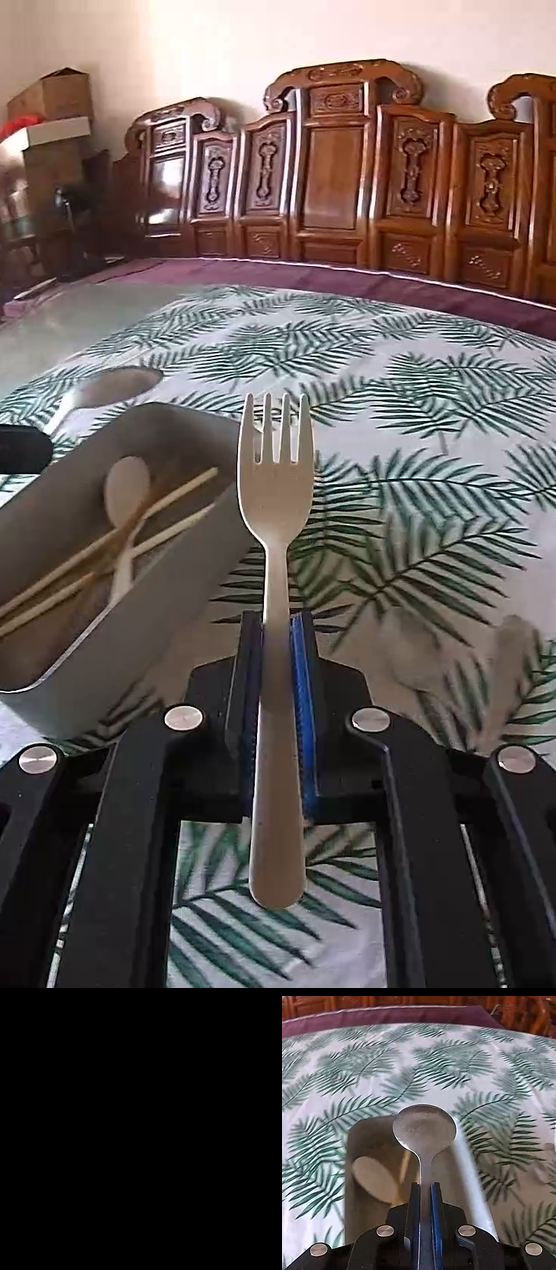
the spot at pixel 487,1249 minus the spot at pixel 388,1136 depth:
-18.2 cm.
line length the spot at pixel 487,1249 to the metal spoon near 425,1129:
9.4 cm.
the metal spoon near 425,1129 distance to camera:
14.7 cm.
